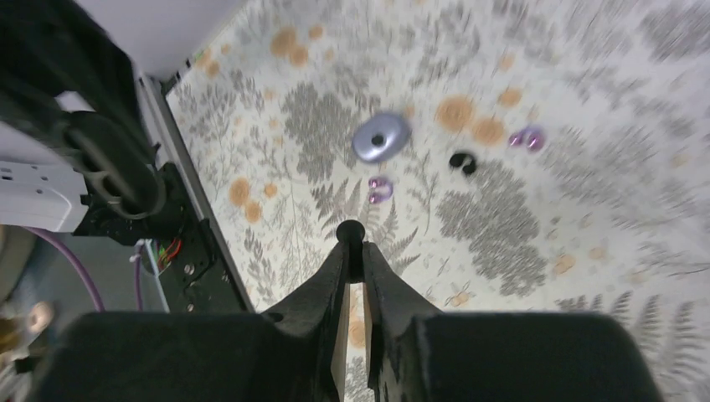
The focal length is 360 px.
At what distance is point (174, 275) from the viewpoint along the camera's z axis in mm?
531

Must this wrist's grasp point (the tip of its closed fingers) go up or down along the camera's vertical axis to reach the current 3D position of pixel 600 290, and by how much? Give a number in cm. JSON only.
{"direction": "down", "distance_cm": 5.2}

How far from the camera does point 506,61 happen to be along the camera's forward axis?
0.364 metres

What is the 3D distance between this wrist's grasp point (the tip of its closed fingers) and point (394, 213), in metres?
0.247

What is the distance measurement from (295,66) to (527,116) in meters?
0.306

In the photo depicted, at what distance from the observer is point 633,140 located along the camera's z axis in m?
0.304

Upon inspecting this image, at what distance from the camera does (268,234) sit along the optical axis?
0.468 m

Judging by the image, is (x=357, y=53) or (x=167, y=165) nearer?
(x=357, y=53)

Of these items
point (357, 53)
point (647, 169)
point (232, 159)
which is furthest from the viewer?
point (232, 159)

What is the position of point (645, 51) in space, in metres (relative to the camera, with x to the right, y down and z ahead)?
(0.249, -0.133, 0.310)

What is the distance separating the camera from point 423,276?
0.368 m

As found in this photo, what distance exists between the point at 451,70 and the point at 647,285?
26.7 centimetres

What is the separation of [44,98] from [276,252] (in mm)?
287

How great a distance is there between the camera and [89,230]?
43.0cm

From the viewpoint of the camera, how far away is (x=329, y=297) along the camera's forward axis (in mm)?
89

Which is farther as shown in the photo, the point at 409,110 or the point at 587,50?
the point at 409,110

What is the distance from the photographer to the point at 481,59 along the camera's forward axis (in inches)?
14.81

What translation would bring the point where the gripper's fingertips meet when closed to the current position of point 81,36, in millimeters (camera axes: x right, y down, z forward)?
(-159, -116, 58)

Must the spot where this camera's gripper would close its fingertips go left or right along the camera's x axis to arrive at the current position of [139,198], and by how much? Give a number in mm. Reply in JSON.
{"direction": "left", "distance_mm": 121}

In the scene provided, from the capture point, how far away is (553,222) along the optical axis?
12.69 inches

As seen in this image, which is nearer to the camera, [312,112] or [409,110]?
[409,110]

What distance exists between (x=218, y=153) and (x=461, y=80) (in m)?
0.356

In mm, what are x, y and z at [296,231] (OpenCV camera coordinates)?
(-76, 33, 448)

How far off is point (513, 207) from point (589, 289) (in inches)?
3.64

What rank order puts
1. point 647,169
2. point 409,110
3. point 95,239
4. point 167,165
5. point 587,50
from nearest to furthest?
point 647,169, point 587,50, point 409,110, point 167,165, point 95,239

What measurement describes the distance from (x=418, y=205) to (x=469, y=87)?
0.134 metres

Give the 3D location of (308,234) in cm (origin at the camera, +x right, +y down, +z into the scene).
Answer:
(-6.0, 3.6, 44.0)
